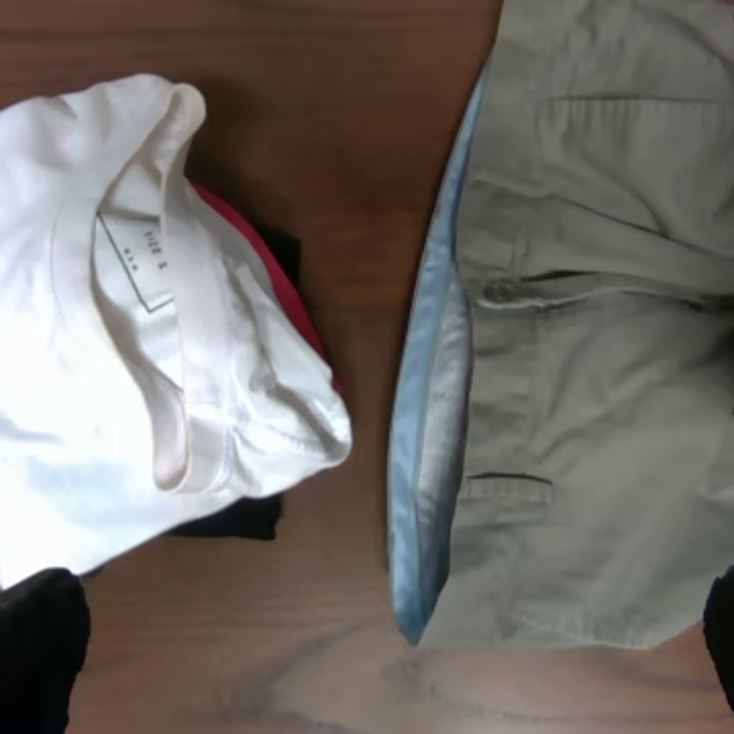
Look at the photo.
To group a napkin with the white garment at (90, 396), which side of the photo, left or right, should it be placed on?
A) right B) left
B
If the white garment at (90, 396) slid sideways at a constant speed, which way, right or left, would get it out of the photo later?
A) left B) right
B
